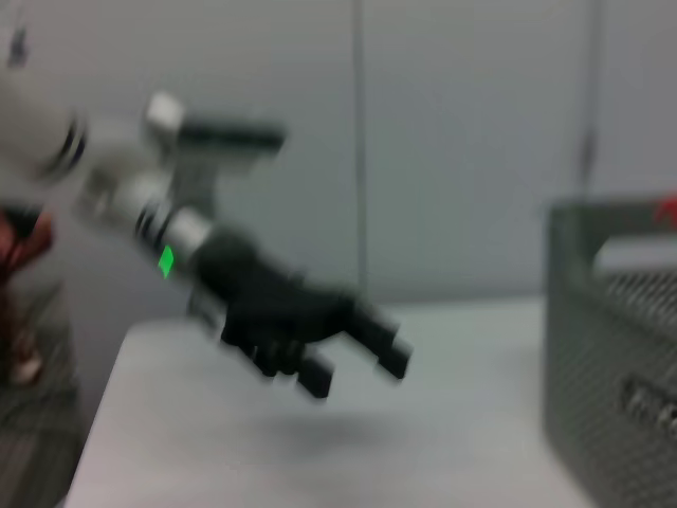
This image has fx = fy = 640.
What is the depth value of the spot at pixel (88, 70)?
0.801 metres.
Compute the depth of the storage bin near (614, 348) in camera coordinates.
0.381 metres.
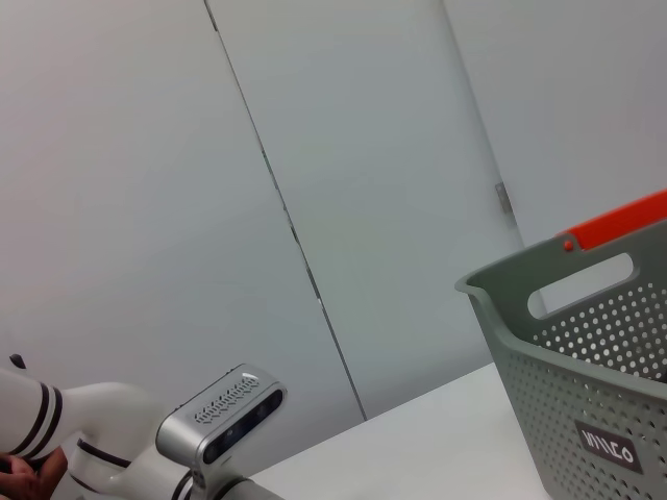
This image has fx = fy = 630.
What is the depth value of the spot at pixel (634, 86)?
0.670 metres.
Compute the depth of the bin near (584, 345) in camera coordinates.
0.568 metres.
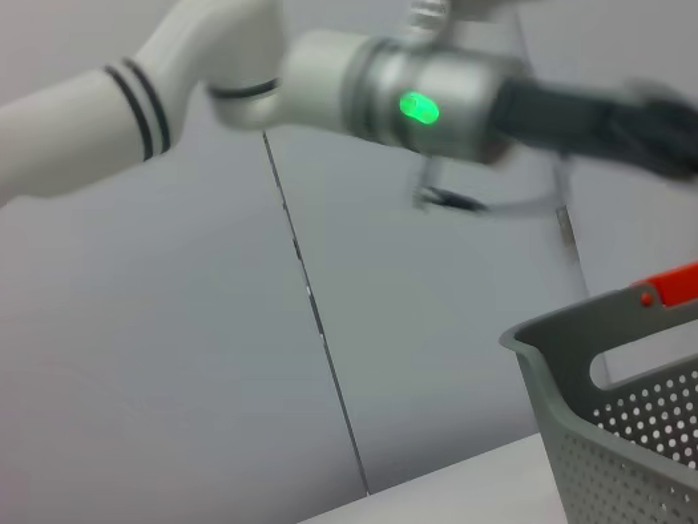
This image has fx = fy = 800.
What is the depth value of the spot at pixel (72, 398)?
0.880 metres.
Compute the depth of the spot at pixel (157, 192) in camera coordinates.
0.864 metres.
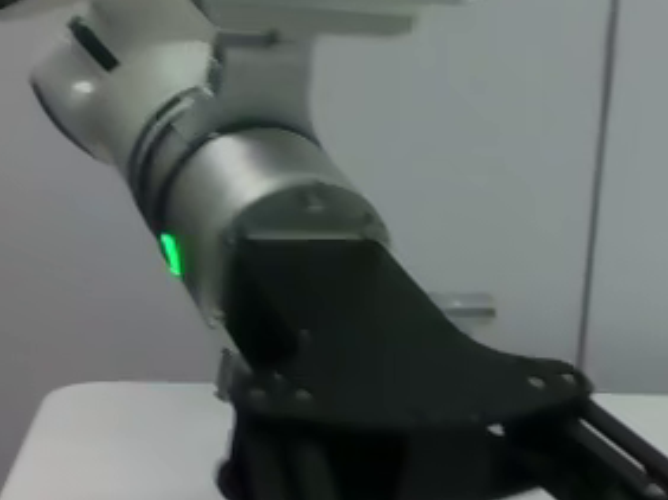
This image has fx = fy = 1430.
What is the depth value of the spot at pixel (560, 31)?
0.820 metres.
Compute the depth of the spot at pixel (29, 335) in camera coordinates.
0.906 metres.
